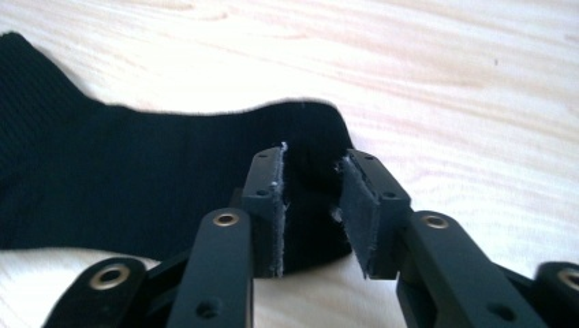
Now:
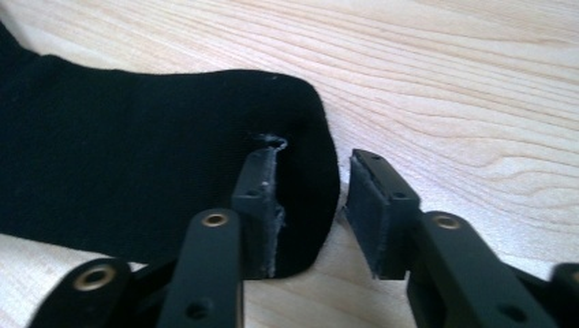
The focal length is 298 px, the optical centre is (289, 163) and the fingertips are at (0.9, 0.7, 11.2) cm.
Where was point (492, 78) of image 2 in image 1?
[422, 112]
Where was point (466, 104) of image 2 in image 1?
[401, 134]
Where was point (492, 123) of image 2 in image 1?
[420, 149]
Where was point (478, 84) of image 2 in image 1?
[412, 117]
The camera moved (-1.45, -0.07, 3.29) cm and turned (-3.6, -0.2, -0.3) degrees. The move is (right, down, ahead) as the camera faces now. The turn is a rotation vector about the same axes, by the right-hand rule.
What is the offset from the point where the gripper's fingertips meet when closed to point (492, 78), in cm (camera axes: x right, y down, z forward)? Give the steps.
Same point in image 1: (422, 112)
Lens distortion: small
Corrected for the turn = (422, 112) rotated by (3.6, 0.2, 0.3) degrees = (425, 93)
Parallax in x = 425 - 492 = -67 px
Pixels from centre = 425 - 289 = 136 px
Depth = (focal length × move right - pixels from centre × move ahead) / parallax = (298 × (-1.45) - 136 × 3.29) / (-67) = (-432.1 - 447.44) / (-67) = -879.54 / (-67) = 13.1 cm
Right of the camera = (x - centre x) × depth / focal length = (492 - 289) × 13.1 / 298 = 8.9 cm
Down from the camera = (y - centre y) × depth / focal length = (78 - 163) × 13.1 / 298 = -3.7 cm
Offset = (right, down, depth) - fingertips = (8.9, -3.7, 13.1) - (0.9, 0.7, 11.2) = (8.0, -4.4, 1.9) cm
Would the fingertips close on that exact spot? no
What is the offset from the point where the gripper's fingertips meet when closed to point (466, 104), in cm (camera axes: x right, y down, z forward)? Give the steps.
Same point in image 1: (401, 134)
Lens distortion: small
Corrected for the turn = (401, 134) rotated by (3.6, 0.2, 0.3) degrees = (403, 116)
Parallax in x = 403 - 466 = -63 px
Pixels from centre = 403 - 289 = 114 px
Depth = (focal length × move right - pixels from centre × move ahead) / parallax = (298 × (-1.45) - 114 × 3.29) / (-63) = (-432.1 - 375.06) / (-63) = -807.16 / (-63) = 12.8 cm
Right of the camera = (x - centre x) × depth / focal length = (466 - 289) × 12.8 / 298 = 7.6 cm
Down from the camera = (y - centre y) × depth / focal length = (104 - 163) × 12.8 / 298 = -2.5 cm
Offset = (right, down, depth) - fingertips = (7.6, -2.5, 12.8) - (0.9, 0.7, 11.2) = (6.7, -3.2, 1.6) cm
Would the fingertips close on that exact spot? no
